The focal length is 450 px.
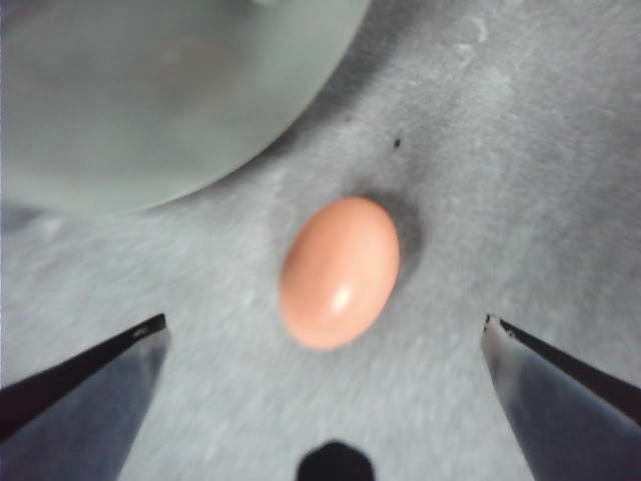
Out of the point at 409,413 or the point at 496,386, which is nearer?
the point at 496,386

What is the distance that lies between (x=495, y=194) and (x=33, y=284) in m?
0.216

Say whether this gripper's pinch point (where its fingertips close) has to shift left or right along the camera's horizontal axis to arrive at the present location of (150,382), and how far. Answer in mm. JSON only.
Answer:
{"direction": "left", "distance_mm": 45}

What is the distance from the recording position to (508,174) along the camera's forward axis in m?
0.190

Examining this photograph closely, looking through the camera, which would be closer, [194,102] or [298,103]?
[194,102]

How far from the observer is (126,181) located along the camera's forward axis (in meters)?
0.143

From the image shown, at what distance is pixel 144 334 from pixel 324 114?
12.7 cm

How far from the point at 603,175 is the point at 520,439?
4.80 inches

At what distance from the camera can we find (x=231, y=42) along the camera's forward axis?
0.363ft

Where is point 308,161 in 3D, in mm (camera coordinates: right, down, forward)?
(-9, -35, 202)

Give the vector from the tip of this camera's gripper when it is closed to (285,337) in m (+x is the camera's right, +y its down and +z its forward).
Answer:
(-0.019, 0.018, 0.066)

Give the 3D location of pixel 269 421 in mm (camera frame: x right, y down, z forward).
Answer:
(-26, 80, 199)

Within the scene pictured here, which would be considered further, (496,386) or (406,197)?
(406,197)

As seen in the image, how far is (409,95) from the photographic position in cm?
19.7

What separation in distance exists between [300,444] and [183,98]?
5.92 inches

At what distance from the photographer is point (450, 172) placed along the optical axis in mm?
193

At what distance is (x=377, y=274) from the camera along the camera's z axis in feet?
0.535

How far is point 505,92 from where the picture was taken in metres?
0.192

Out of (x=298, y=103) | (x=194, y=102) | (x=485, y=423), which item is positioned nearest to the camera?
(x=194, y=102)

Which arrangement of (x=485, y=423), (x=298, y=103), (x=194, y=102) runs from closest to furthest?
(x=194, y=102) → (x=298, y=103) → (x=485, y=423)

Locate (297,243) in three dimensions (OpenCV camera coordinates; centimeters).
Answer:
(-1.2, 0.2, 17.6)

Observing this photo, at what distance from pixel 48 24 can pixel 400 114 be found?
14.4 cm

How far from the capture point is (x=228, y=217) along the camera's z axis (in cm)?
20.6

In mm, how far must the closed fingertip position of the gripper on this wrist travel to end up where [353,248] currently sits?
38

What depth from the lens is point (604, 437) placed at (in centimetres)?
8.5

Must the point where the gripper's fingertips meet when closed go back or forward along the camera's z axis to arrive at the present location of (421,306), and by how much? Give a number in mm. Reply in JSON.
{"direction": "forward", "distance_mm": 59}

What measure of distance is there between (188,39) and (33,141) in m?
0.042
